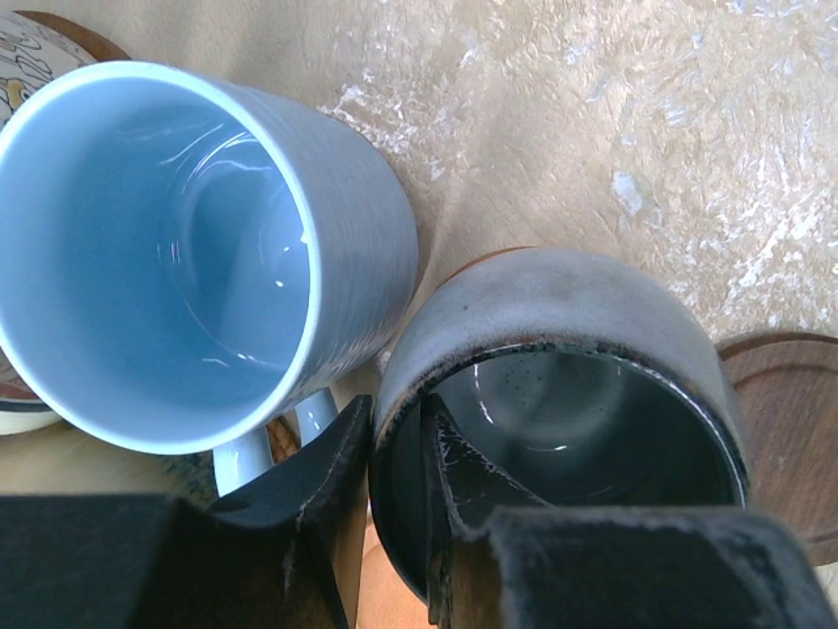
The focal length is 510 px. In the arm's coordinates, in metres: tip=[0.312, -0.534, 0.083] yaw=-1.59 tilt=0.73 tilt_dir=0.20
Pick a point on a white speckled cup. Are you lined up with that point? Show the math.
White speckled cup: at (571, 370)
Spot straight below the gripper: (431, 363)
Error right in the image ≈ 0.054 m
Error up in the image ≈ 0.002 m
Image right, in the arm's axes = (cos(yaw), sin(yaw)) = (cos(-1.59), sin(-1.59)) = (-0.019, -1.000)
Image up, in the arm's axes = (-sin(yaw), cos(yaw)) = (1.000, -0.019)
Move = error right × image right + error up × image up = 0.054 × (-0.019, -1.000) + 0.002 × (1.000, -0.019) = (0.001, -0.054) m
New position = tip + move = (0.312, -0.534) + (0.001, -0.054) = (0.313, -0.588) m
Length of the move = √(0.001² + (-0.054)²) = 0.054 m
Lined up (within 0.02 m)? 0.054 ≥ 0.02, so no
